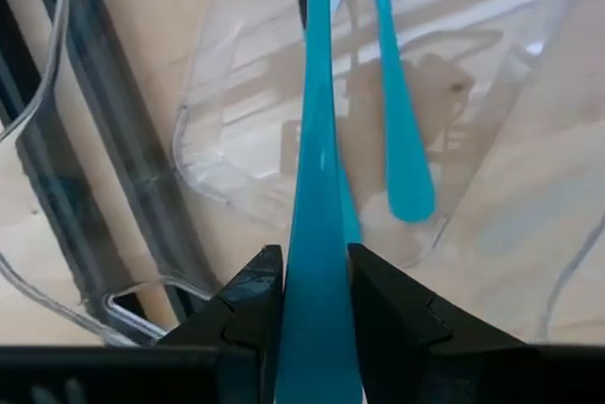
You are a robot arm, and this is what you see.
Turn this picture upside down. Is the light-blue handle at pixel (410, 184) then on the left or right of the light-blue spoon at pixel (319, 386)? Left
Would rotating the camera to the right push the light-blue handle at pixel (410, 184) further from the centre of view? No
